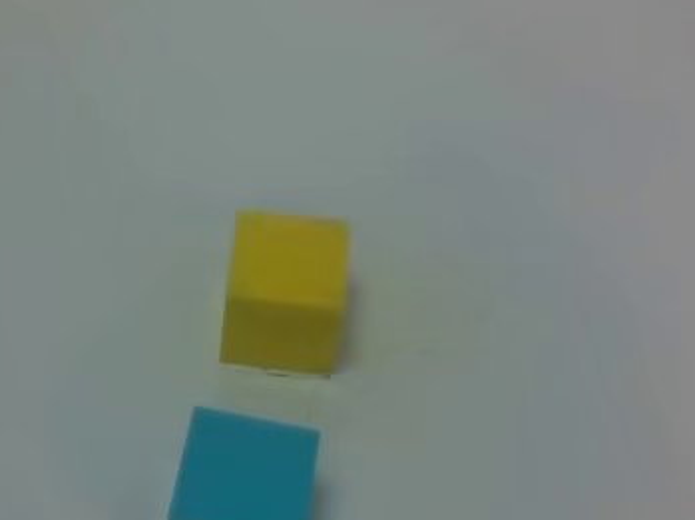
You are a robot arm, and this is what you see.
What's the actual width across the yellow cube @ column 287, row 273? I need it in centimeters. 3.9 centimeters
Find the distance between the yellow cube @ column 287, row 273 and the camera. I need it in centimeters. 41.8 centimeters
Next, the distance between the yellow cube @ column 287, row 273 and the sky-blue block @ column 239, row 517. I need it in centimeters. 9.6 centimeters
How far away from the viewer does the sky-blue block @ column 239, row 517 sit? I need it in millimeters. 362 millimeters
